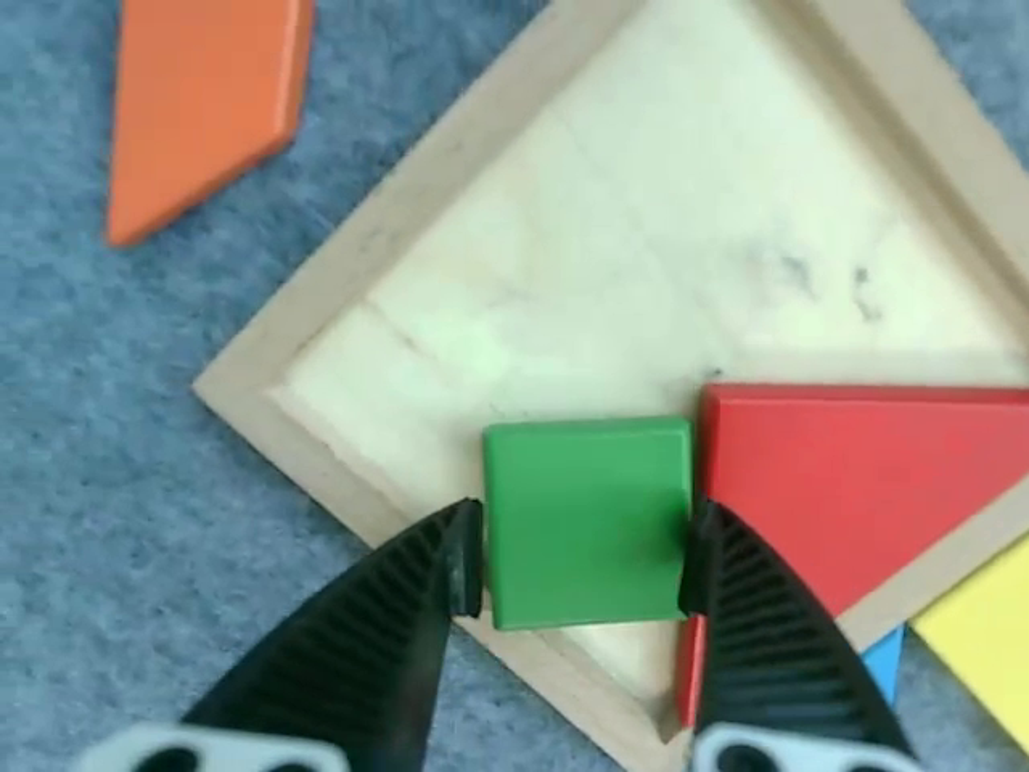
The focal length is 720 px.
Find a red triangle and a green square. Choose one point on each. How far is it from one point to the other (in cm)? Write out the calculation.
Red triangle: at (852, 473), depth ≈ 12.1 cm
Green square: at (587, 515), depth ≈ 12.1 cm
Difference across the image ≈ 4.5 cm
Depth difference = 12.1 - 12.1 = 0.0 cm
Straight-line distance = √(difference across the image² + depth difference²) = √(4.5² + 0.0²) = 4.5 cm
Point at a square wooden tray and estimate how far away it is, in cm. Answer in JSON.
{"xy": [367, 245], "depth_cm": 11.1}
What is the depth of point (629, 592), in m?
0.124
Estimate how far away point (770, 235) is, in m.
0.117
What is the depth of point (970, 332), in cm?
12.1
